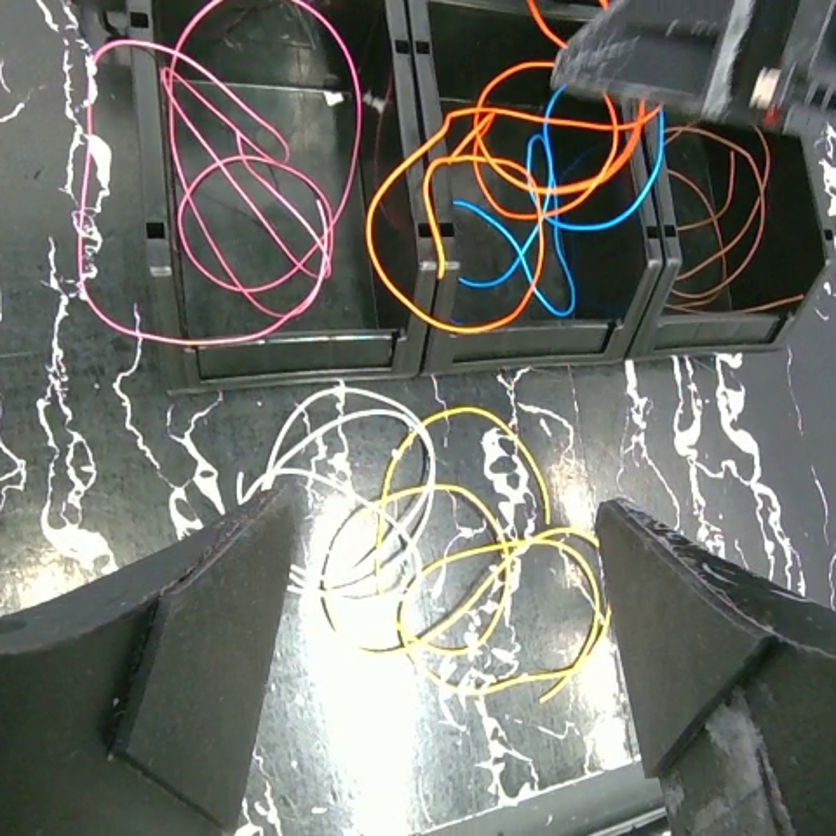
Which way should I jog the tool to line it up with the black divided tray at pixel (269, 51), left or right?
left
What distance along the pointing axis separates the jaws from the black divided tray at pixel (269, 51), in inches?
10.9 inches
